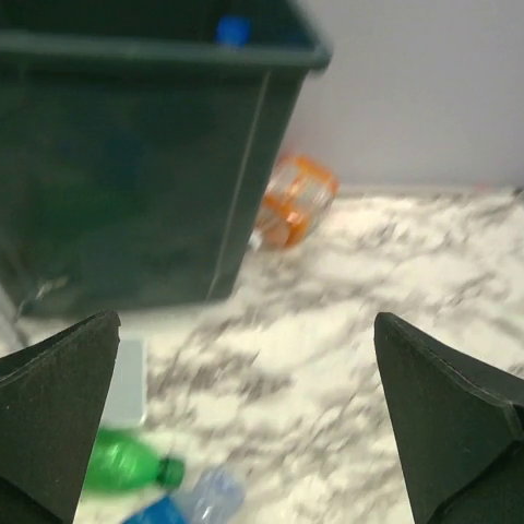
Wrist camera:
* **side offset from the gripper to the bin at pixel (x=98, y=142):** 114 millimetres to the left
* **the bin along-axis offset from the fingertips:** 186 millimetres
